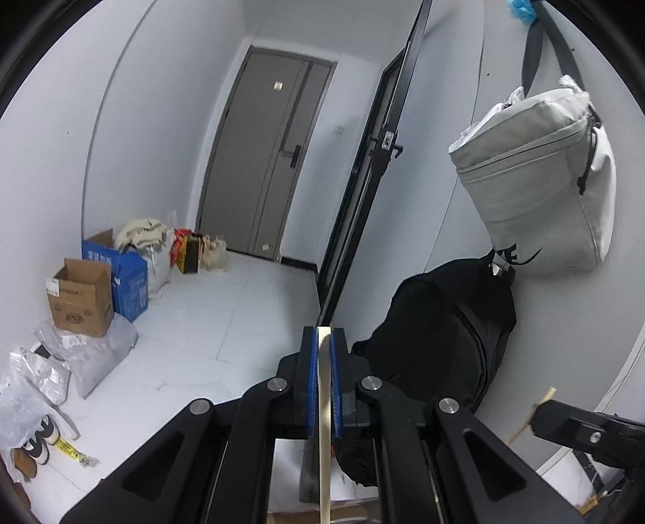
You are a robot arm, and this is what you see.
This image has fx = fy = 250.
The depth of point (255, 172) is 79.4 in.
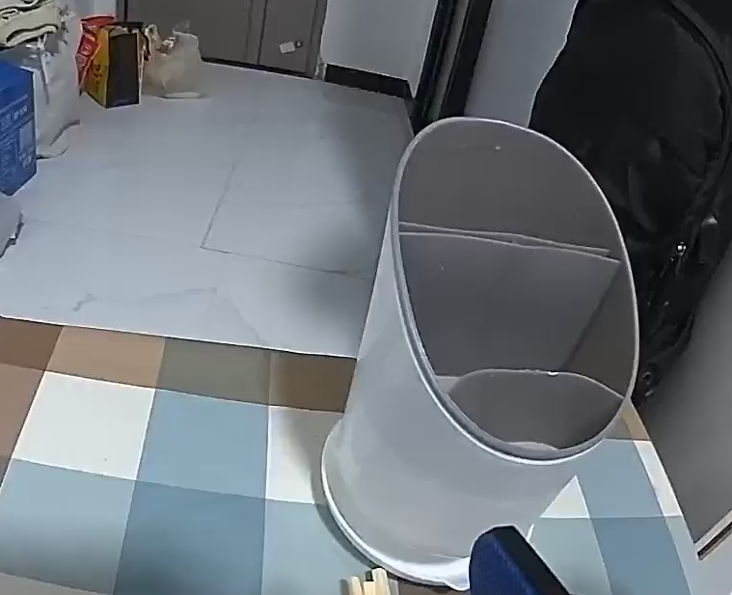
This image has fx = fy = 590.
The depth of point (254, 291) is 44.5 in.
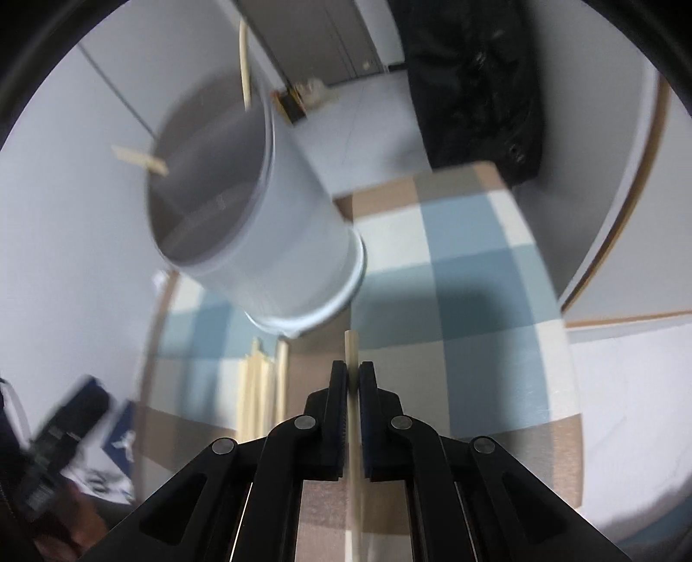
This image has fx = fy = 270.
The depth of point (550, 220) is 11.5 in.
